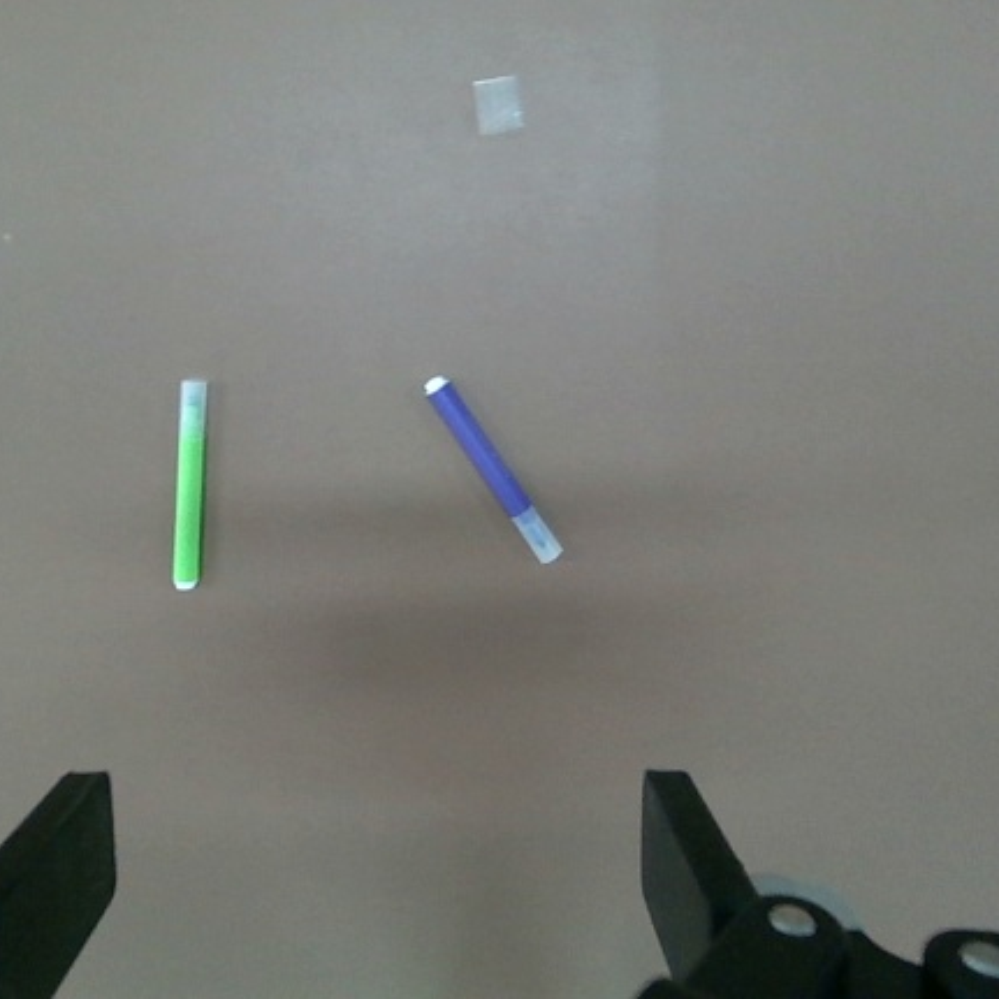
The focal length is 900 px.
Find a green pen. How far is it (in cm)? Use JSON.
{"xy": [186, 485], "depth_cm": 55.7}
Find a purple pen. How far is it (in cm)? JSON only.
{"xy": [497, 469], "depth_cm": 54.3}
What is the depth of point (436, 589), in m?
0.57
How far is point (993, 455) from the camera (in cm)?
53.7
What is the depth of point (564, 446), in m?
0.55
